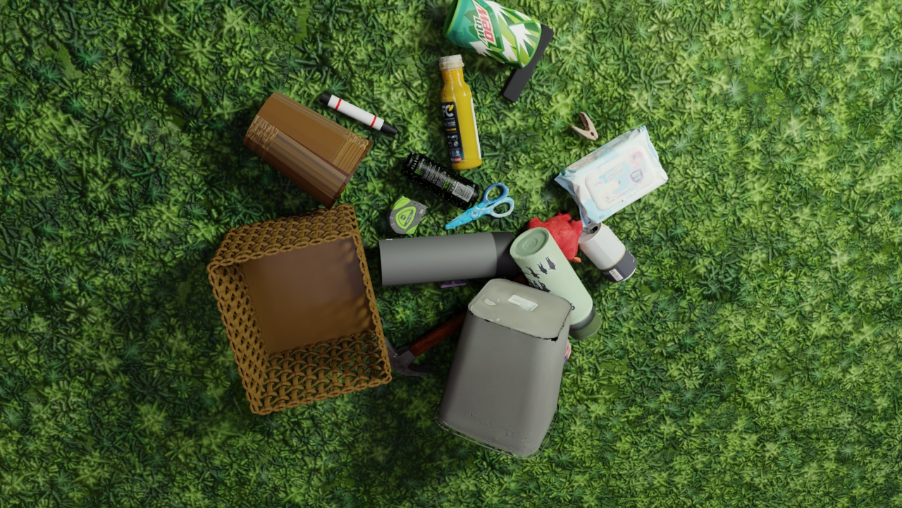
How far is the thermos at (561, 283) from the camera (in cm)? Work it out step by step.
Edge pixels: (522, 232), (592, 335)
Physical span parallel to the image plane: about 22.0 cm
Span in pixels = sqrt((592 - 522)^2 + (335 - 232)^2) = 125 px
Focal length: about 650 px
Depth = focal length * physical span / span in pixels = 650 * 22.0 / 125 = 114.4 cm
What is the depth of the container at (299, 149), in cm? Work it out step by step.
Edge pixels: (255, 115), (352, 176)
Physical span parallel to the image plane: about 18.3 cm
Span in pixels = sqrt((352 - 255)^2 + (176 - 115)^2) = 115 px
Depth = focal length * physical span / span in pixels = 650 * 18.3 / 115 = 103.4 cm
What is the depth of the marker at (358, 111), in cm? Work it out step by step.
Edge pixels: (320, 95), (397, 133)
Physical span parallel to the image plane: about 14.5 cm
Span in pixels = sqrt((397 - 320)^2 + (133 - 95)^2) = 86 px
Depth = focal length * physical span / span in pixels = 650 * 14.5 / 86 = 109.6 cm
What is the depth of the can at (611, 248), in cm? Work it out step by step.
Edge pixels: (584, 227), (628, 278)
Physical span parallel to the image plane: about 12.6 cm
Span in pixels = sqrt((628 - 584)^2 + (278 - 227)^2) = 67 px
Depth = focal length * physical span / span in pixels = 650 * 12.6 / 67 = 122.2 cm
